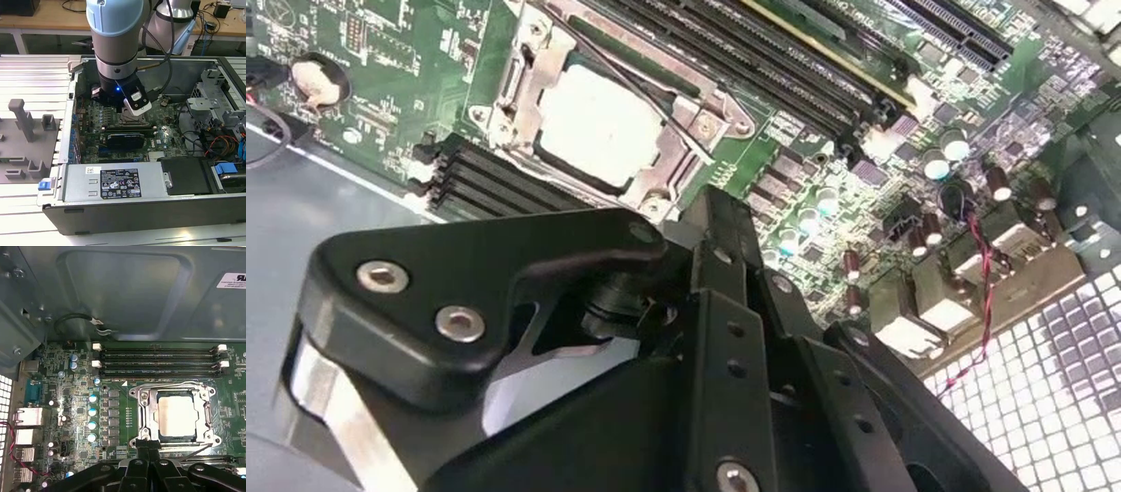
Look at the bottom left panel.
Seen from the camera, the board @ column 73, row 400 lies at a depth of 9 inches.
In the depth comparison of the point at column 54, row 283 and the cpu @ column 176, row 418, the closer one is the point at column 54, row 283.
Of the two, the point at column 17, row 353 and the point at column 114, row 323, the one nearest the camera is the point at column 17, row 353.
From the viewpoint of this photo, the point at column 130, row 321 is 8 inches away.
In camera coordinates, the point at column 174, row 360 has a depth of 10 inches.
The camera depth at the point at column 106, row 449 is 9 inches.
Measured from the camera, the point at column 43, row 281 is 6 inches away.
